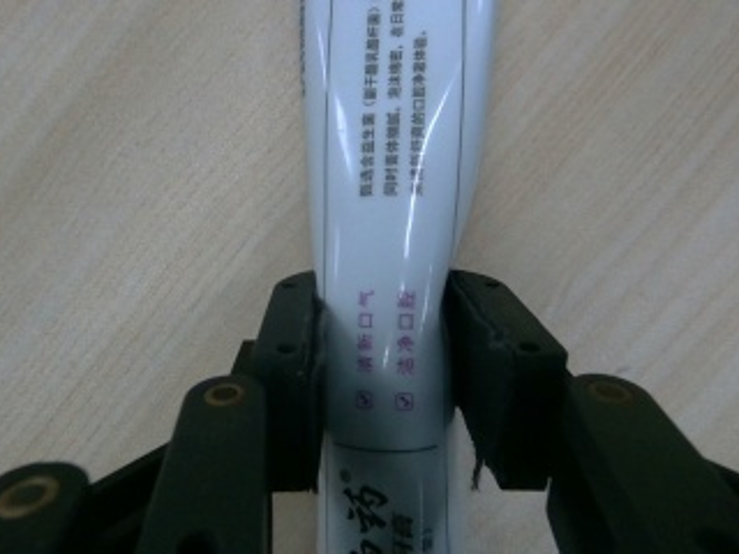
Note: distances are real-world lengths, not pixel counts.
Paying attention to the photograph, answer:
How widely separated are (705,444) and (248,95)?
5.13 inches

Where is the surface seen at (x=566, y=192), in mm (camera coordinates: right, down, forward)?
(44, -19, 114)

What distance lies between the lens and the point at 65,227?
0.11 meters

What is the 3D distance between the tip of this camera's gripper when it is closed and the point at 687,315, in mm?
68

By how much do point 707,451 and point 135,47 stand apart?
15.8cm

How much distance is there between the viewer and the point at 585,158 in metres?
0.11

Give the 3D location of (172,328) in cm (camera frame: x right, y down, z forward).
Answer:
(-4.4, 1.2, 11.0)

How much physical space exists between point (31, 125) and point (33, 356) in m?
0.05

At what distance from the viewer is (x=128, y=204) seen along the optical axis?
0.11 meters

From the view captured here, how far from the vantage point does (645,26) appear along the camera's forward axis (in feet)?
0.37

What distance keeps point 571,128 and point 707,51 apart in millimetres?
35

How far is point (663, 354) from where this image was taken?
11.6cm

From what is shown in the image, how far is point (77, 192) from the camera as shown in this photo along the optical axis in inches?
4.24

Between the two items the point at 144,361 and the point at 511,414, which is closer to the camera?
the point at 511,414

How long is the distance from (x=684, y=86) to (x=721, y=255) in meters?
0.04

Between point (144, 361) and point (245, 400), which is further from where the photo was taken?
point (144, 361)

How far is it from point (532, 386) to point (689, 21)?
0.10 metres

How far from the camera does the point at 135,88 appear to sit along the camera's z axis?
10.8 cm

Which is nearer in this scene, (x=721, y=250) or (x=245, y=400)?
(x=245, y=400)

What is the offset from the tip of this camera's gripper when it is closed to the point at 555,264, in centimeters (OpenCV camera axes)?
(3.7, -1.0, 0.0)

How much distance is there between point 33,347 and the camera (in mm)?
109

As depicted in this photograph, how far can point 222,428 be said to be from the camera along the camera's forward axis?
0.201 ft

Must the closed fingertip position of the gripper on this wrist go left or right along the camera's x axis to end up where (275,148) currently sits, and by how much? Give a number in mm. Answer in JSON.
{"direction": "left", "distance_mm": 25}

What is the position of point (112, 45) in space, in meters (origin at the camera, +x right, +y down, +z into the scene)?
(-0.057, -0.051, 0.107)

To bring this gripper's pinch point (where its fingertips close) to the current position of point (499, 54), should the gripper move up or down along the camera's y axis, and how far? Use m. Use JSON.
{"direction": "up", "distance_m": 0.057}
